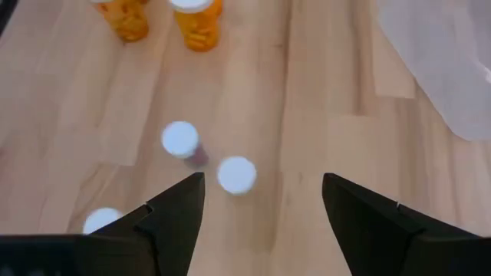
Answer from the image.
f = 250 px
**Would panning the wrist camera slightly left bring the bottle at pixel (123, 12) nearer the image centre?**
Yes

**Moving sideways at a steady speed, the bottle at pixel (123, 12) would exit the picture slowest by heading which way, left or right?**
Right

